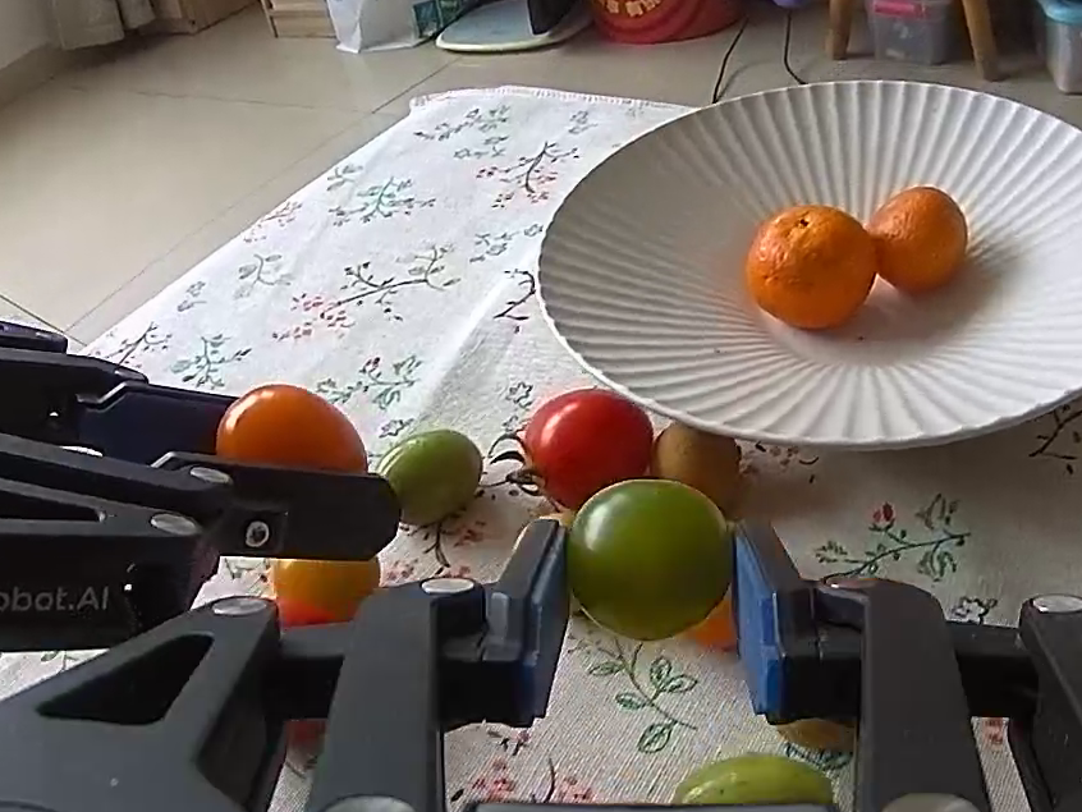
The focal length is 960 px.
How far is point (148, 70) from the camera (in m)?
1.868
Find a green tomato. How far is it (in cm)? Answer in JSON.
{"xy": [757, 776], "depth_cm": 18.1}
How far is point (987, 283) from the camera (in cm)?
31.4
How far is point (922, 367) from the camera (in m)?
0.289
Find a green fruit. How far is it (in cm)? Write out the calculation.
Location: (651, 546)
Opposite edges: (650, 480), (650, 640)
Size in the image = 640 - 480 = 160 px
Actual size ~ 2.4 cm
Depth = focal length * actual size / size in the image = 960 * 2.4 / 160 = 14.4 cm
